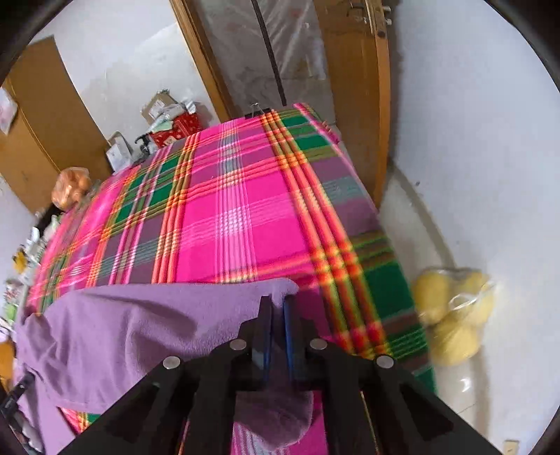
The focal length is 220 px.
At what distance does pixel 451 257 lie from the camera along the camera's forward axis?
26.92 inches

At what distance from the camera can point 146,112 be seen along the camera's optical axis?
1.031m

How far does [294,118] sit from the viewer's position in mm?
311

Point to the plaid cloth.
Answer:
(228, 210)

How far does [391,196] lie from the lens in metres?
1.056

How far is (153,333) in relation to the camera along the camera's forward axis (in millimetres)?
138

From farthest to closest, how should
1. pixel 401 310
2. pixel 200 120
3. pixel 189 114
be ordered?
pixel 200 120
pixel 189 114
pixel 401 310

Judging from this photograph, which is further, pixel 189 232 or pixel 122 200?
pixel 122 200

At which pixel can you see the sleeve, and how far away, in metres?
[158,315], 0.150 metres

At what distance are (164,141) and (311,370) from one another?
1415 mm

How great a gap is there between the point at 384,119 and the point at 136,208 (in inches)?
29.87

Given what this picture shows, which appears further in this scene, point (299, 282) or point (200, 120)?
point (200, 120)

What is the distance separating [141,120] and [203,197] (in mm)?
1547

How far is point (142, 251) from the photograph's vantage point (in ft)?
0.704

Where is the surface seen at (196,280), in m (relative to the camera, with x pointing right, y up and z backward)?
(-0.069, -0.031, -0.173)

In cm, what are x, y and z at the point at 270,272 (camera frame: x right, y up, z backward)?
(-0.6, -2.1, -16.2)

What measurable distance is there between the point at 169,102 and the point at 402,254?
1.592m

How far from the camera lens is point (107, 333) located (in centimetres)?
14.3

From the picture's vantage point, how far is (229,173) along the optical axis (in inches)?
9.95
